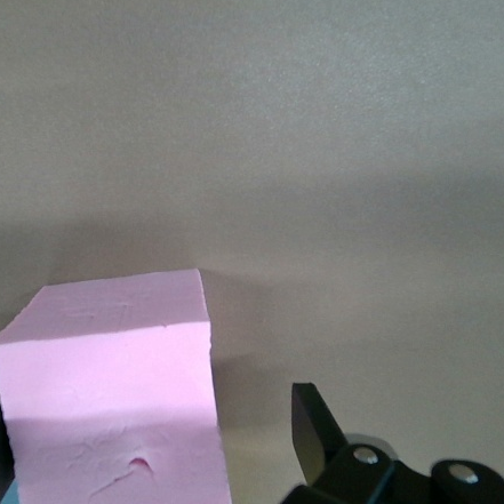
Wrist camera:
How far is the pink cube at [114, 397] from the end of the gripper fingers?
about 47 millimeters
